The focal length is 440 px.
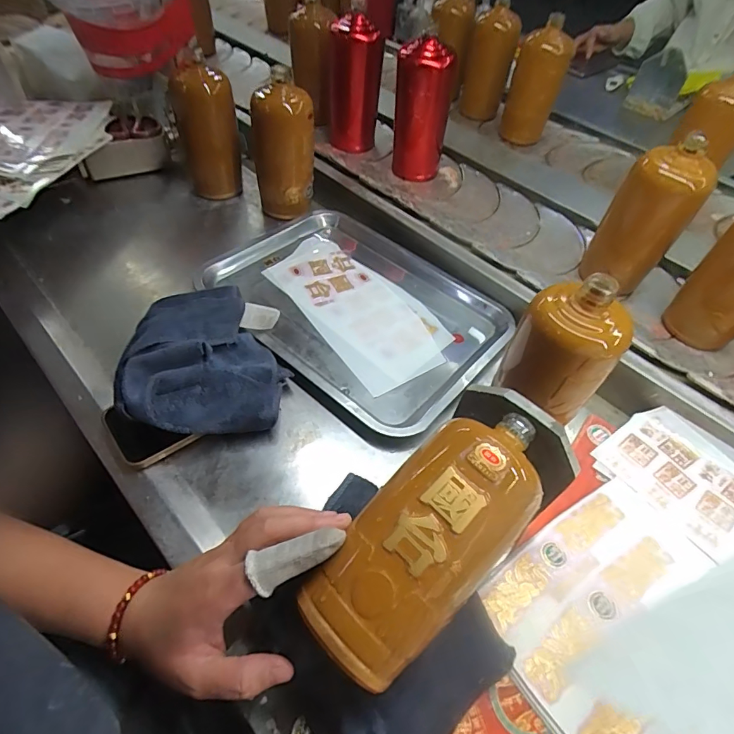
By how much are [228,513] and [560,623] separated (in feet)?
0.934

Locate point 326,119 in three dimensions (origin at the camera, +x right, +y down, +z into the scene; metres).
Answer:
(-0.079, -0.481, 0.853)

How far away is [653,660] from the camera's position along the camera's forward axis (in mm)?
321

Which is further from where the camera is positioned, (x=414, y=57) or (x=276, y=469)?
(x=414, y=57)

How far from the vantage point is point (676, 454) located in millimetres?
465

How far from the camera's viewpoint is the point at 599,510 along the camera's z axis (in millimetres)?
411

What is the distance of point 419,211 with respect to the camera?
671mm

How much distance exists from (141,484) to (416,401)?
0.277 meters

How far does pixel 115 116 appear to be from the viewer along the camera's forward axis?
2.306 feet

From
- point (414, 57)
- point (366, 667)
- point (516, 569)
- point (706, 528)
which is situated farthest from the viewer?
point (414, 57)

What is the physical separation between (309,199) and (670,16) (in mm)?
1392

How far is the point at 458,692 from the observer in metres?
0.291

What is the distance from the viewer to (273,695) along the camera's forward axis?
0.292m

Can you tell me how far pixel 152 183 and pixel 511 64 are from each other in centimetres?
72.5

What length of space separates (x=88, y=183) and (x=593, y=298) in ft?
2.425

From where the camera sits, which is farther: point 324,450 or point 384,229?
point 384,229

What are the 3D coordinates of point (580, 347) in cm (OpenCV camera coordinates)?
(16.8, -1.5, 34.6)

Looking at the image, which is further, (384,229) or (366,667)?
(384,229)

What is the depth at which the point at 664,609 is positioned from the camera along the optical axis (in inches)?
12.96

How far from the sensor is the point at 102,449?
41.2 centimetres

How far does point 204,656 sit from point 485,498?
0.651ft

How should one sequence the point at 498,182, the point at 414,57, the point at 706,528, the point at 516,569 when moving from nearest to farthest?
the point at 516,569 < the point at 706,528 < the point at 414,57 < the point at 498,182

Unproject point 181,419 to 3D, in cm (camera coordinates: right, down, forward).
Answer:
(-16.6, 4.7, 39.4)
